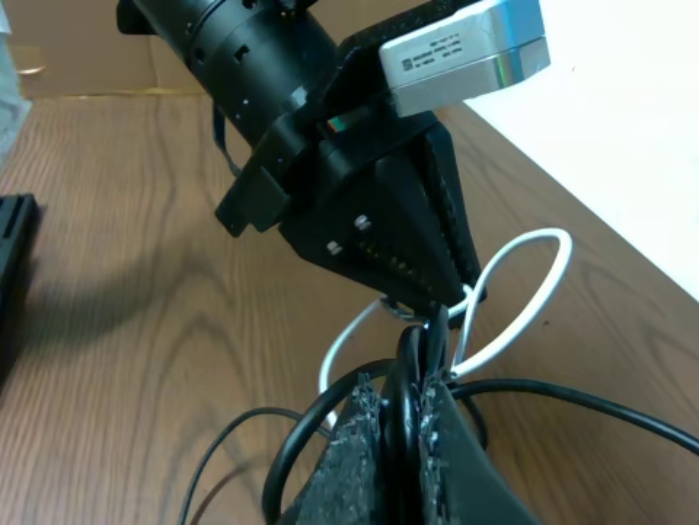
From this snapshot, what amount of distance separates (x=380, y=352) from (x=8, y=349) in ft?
1.09

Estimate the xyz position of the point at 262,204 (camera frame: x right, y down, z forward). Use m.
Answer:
(-0.031, -0.021, 0.176)

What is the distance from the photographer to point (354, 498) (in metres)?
0.06

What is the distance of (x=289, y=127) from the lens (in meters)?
0.16

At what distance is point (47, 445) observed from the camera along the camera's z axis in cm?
37.0

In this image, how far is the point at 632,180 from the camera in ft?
2.00

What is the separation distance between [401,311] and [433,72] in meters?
0.11

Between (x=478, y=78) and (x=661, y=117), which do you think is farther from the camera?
(x=661, y=117)

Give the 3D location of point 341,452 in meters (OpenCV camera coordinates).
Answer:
(-0.001, 0.029, 0.073)

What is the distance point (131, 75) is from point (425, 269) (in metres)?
0.87

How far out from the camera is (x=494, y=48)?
0.414 ft

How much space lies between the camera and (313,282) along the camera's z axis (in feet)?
1.72

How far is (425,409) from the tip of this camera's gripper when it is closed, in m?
0.01

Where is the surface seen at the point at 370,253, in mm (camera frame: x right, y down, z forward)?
(9, -4, 199)

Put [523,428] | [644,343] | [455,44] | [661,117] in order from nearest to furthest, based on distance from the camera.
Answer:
[455,44], [523,428], [644,343], [661,117]

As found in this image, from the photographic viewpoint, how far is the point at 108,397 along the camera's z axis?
40.4 centimetres

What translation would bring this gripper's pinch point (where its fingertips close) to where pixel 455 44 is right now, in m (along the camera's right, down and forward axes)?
(0.023, -0.096, 0.037)

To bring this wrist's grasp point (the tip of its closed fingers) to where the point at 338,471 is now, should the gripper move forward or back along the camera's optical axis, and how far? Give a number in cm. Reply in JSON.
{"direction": "back", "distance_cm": 2.7}

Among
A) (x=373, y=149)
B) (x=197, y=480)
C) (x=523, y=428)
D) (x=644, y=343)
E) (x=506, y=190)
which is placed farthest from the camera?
(x=506, y=190)

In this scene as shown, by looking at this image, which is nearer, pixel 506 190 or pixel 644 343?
pixel 644 343

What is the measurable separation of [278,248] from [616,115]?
489 millimetres

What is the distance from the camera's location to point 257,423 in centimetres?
39.1

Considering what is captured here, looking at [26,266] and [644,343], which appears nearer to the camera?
[644,343]

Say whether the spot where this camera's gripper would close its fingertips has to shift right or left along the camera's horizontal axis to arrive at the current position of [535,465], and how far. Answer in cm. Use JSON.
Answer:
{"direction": "right", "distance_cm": 14.4}

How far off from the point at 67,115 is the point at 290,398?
663mm

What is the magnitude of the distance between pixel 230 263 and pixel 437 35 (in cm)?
44.4

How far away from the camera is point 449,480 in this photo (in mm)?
61
